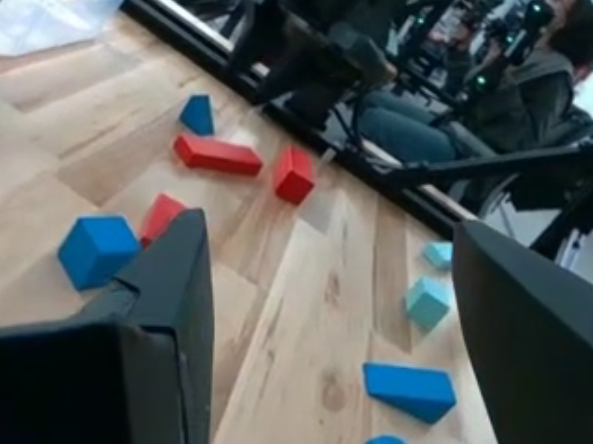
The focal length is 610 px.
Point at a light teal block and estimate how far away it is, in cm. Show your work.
Position in the image: (427, 297)
Edges: (411, 318), (444, 285)
Size in the image = √((444 - 411)² + (318 - 285)²) = 47 px
Physical size ≈ 4.3 cm
Depth = focal length × physical size / size in the image = 610 × 4.3 / 47 = 55.8 cm
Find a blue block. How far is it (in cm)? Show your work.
Position in the image: (101, 245)
Edges: (68, 271), (126, 221)
Size in the image = √((126 - 68)² + (271 - 221)²) = 77 px
Physical size ≈ 4.1 cm
Depth = focal length × physical size / size in the image = 610 × 4.1 / 77 = 32.5 cm
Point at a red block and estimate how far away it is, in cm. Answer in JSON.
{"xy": [204, 152], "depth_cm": 53.8}
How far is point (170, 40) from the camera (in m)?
0.760
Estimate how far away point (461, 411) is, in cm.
47.3
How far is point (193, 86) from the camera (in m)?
0.696
